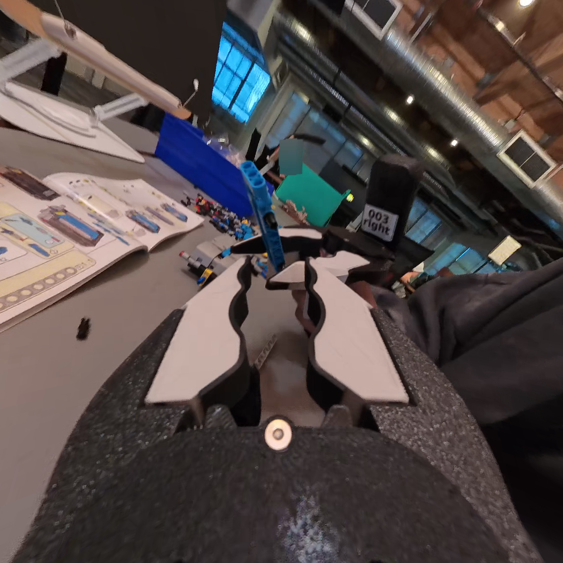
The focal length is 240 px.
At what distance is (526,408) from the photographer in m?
0.225

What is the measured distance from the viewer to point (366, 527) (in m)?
0.040

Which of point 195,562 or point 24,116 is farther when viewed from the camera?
point 24,116

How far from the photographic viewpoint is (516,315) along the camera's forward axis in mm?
287

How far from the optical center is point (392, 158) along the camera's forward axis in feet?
0.713

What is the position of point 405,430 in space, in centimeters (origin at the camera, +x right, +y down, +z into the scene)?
(2.9, 3.5, 5.6)

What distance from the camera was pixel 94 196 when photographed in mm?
277

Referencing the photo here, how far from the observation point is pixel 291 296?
1.442ft

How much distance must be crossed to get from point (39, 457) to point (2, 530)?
0.024 metres

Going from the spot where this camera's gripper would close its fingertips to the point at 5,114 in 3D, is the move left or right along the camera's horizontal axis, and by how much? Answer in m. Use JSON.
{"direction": "left", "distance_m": 0.359}

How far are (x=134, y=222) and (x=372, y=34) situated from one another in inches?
155.80

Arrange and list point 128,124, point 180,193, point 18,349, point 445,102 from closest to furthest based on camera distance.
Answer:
point 18,349
point 180,193
point 128,124
point 445,102

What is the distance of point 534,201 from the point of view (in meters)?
3.306

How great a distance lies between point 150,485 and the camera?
4.4cm

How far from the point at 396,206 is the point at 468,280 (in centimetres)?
23.5

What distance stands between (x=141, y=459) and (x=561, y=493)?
1.022 ft

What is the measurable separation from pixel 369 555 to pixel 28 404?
169mm

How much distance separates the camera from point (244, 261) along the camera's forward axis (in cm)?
12.6

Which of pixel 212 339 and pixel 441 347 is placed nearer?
pixel 212 339

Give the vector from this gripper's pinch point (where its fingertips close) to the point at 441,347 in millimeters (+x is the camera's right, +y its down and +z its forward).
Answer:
(229, 110, 186)

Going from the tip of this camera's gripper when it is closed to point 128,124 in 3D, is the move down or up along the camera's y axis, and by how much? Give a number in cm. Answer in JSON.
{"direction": "up", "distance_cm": 42.1}

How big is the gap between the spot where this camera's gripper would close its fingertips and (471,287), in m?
0.353

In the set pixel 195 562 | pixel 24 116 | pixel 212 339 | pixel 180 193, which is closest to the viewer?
pixel 195 562

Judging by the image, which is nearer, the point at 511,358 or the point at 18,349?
the point at 18,349

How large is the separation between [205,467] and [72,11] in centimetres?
47.7

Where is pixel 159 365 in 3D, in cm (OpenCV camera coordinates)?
(-3.7, 2.5, 7.1)

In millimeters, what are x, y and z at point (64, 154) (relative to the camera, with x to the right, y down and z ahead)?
(-305, -179, 333)
